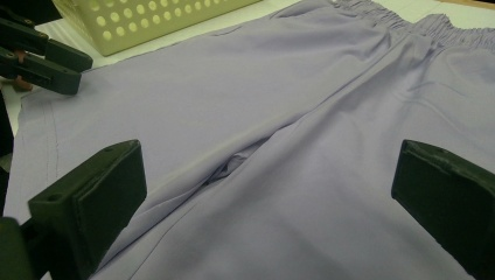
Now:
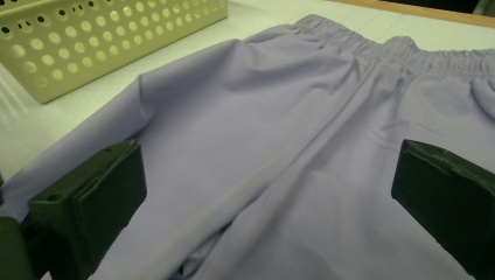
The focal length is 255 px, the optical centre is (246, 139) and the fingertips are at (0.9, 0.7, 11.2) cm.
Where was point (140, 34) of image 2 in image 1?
[191, 4]
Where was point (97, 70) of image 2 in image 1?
[151, 32]
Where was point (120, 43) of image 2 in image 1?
[173, 10]
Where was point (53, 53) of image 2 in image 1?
[119, 11]
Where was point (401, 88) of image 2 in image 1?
[430, 57]
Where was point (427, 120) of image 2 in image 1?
[454, 84]
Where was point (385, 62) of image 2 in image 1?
[417, 34]
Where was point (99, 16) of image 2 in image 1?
out of view
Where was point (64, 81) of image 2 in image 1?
[124, 38]
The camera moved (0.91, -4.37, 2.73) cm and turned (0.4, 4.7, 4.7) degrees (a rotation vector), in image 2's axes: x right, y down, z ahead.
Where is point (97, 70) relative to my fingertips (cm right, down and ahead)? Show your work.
Same point in image 1: (151, 32)
Lens distortion: small
Without the rotation = (151, 32) rotated by (-0.4, -4.7, -4.7) degrees = (118, 40)
Shift in y = 40 - 70 = -30 px
Pixels from centre = 40 - 139 = -99 px
Depth = (focal length * move down - pixels from centre * move ahead) / shift = (255 * (-4.37) - (-99) * 2.73) / (-30) = (-1114.35 - (-270.27)) / (-30) = -844.08 / (-30) = 28.1 cm
Right of the camera ~ -16.7 cm
Down from the camera ~ -7.7 cm
From the fingertips = (right, down, depth) - fingertips = (-16.7, -7.7, 28.1) - (0.9, 0.7, 11.2) = (-17.6, -8.4, 16.9) cm
Between the fingers? no
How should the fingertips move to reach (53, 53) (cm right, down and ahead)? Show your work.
Same point in image 1: (119, 11)
Lens distortion: small
Without the rotation = (119, 11) rotated by (-0.4, -4.7, -4.7) degrees = (82, 19)
Shift in y = 19 - 53 = -34 px
Pixels from centre = 19 - 139 = -120 px
Depth = (focal length * move down - pixels from centre * move ahead) / shift = (255 * (-4.37) - (-120) * 2.73) / (-34) = (-1114.35 - (-327.6)) / (-34) = -786.75 / (-34) = 23.1 cm
Right of the camera ~ -17.8 cm
Down from the camera ~ -7.9 cm
From the fingertips = (right, down, depth) - fingertips = (-17.8, -7.9, 23.1) - (0.9, 0.7, 11.2) = (-18.7, -8.6, 11.9) cm
Between the fingers? no
